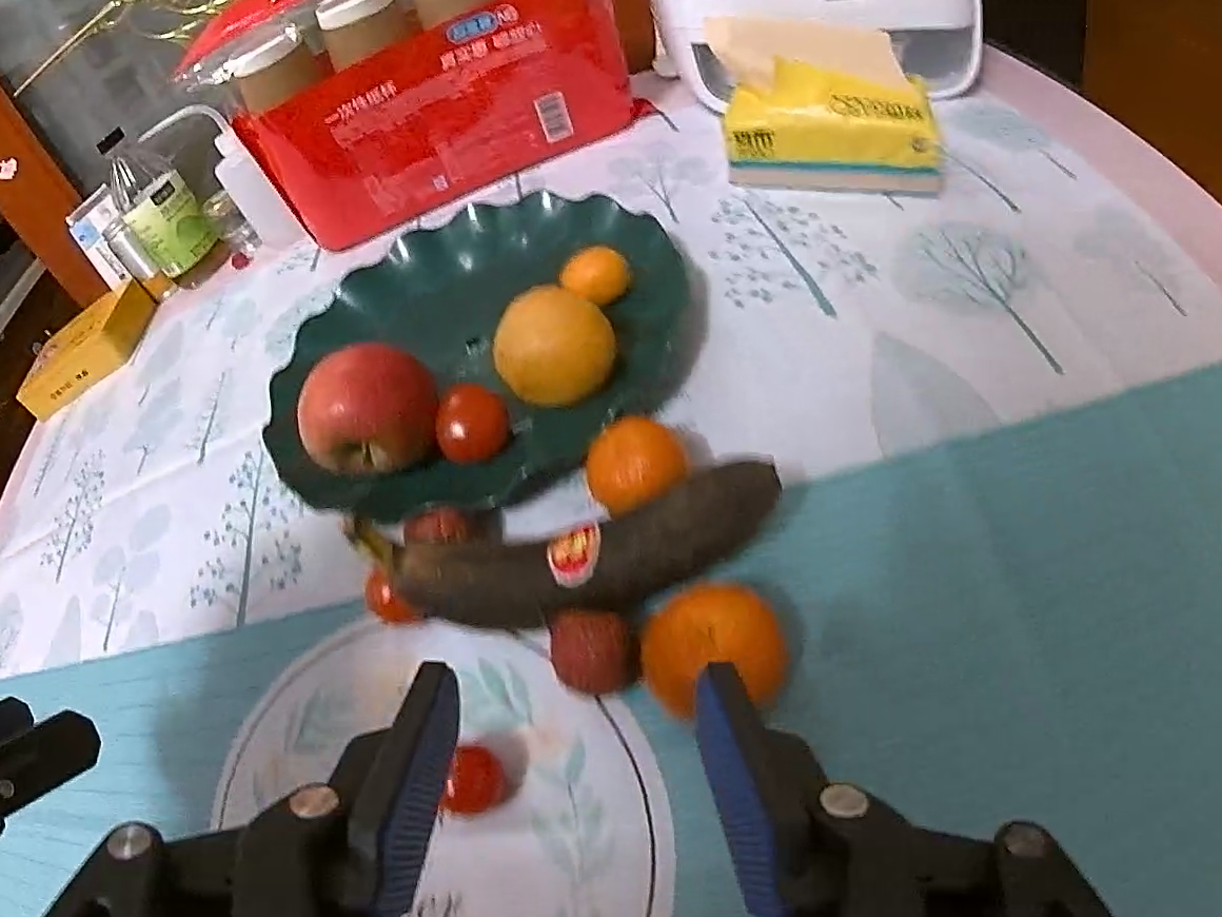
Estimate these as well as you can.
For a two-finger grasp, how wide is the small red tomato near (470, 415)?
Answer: 3.2 centimeters
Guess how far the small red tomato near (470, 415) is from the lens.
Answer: It's 27.6 centimeters away.
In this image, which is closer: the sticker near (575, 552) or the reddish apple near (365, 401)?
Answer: I'd say the sticker.
